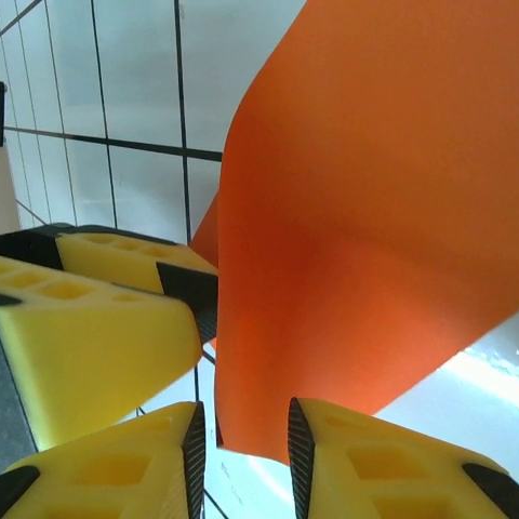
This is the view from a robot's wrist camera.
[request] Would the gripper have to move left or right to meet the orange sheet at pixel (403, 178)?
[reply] Right
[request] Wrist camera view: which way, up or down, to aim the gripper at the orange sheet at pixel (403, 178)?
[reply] Up
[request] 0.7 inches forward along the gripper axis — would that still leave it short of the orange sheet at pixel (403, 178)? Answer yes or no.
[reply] Yes
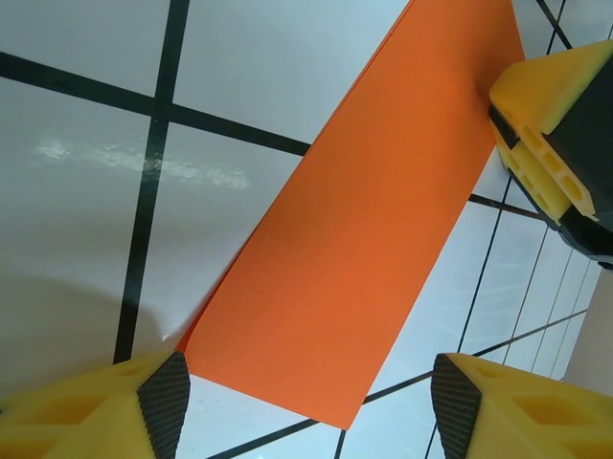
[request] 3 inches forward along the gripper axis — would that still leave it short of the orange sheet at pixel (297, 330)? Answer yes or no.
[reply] No
